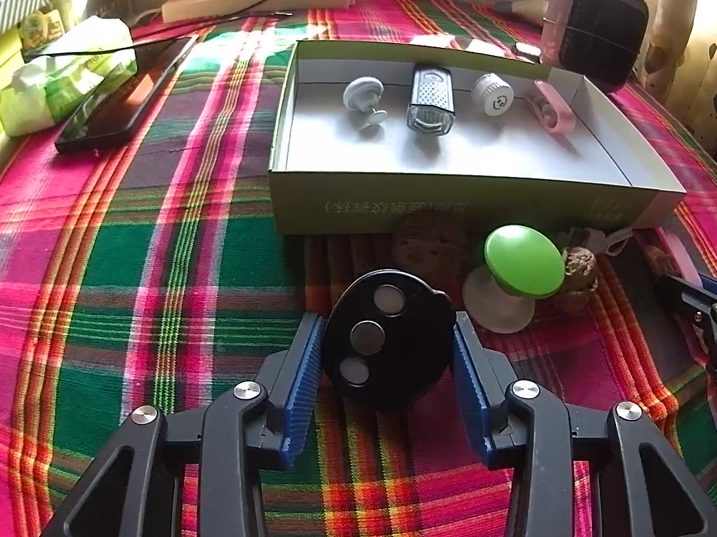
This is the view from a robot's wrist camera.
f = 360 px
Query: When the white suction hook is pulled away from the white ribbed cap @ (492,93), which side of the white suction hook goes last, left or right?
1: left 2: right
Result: 2
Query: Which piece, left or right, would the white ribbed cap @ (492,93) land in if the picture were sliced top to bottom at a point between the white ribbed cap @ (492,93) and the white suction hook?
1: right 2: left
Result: 1
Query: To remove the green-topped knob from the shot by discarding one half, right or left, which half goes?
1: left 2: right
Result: 2
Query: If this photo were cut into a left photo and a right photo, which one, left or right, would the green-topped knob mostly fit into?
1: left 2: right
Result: 2
